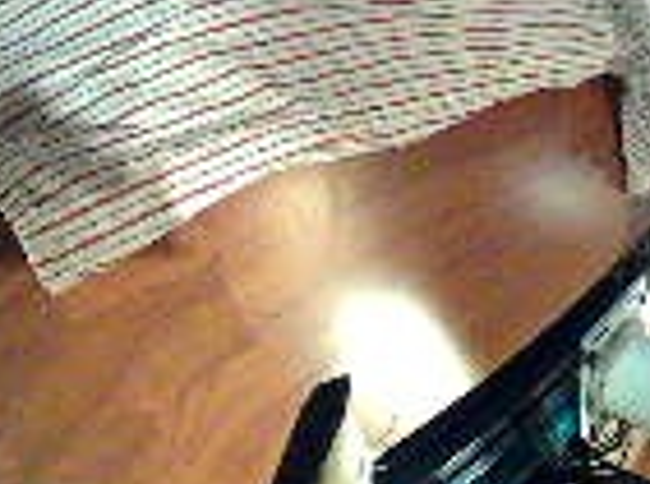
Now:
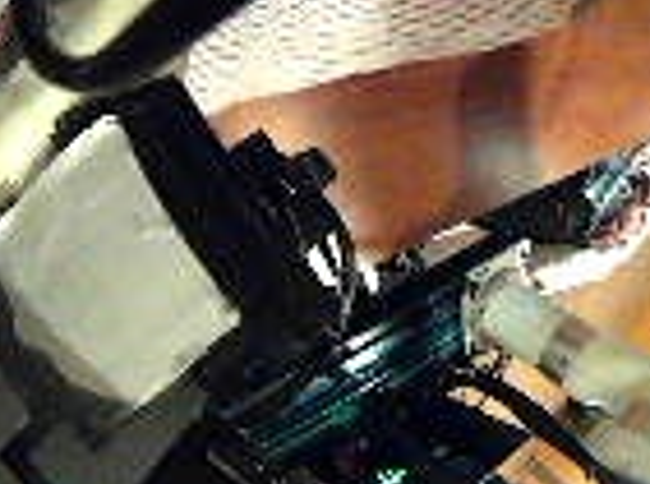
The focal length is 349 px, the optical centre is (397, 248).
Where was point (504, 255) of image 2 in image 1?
[622, 306]
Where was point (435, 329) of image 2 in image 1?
[546, 423]
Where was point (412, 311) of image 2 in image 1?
[518, 412]
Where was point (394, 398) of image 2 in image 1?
out of view
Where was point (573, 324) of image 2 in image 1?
out of view
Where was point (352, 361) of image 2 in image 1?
out of view
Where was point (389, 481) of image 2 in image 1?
out of view
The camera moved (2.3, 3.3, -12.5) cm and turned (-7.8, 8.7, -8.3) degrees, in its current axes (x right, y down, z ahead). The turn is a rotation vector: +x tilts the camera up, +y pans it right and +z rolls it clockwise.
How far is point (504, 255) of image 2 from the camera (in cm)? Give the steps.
Same point in image 1: (622, 306)
Lens distortion: too large to triangulate
Estimated depth ~ 48.9 cm
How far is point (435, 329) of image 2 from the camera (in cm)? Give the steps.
Same point in image 1: (546, 423)
Lens distortion: too large to triangulate
Estimated depth ~ 47.1 cm
